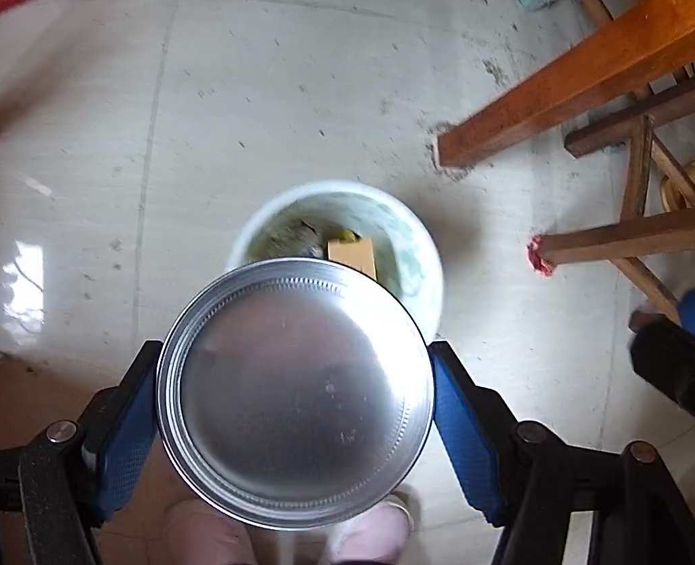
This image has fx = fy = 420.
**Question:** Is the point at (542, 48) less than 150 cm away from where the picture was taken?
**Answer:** Yes

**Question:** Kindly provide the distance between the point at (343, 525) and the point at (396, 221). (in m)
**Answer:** Straight line: 0.406 m.

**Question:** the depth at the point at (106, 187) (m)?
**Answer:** Looks like 0.426 m.

